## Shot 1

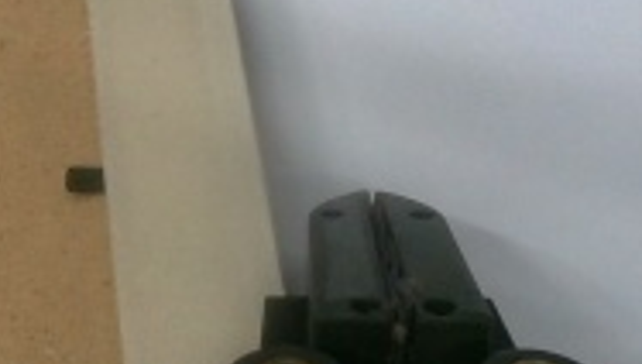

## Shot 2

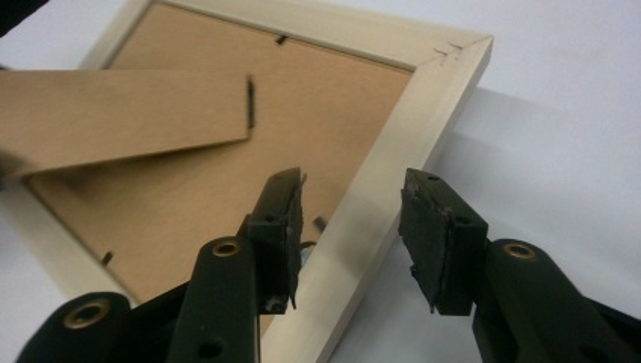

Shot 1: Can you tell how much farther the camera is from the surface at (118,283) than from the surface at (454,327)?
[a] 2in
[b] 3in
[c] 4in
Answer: b
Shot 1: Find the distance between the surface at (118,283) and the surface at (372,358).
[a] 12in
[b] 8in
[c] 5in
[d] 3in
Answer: d
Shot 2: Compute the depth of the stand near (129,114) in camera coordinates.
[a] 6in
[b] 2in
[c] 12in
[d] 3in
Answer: a
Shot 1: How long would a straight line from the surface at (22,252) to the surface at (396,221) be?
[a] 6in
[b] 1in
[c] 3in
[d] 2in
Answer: c
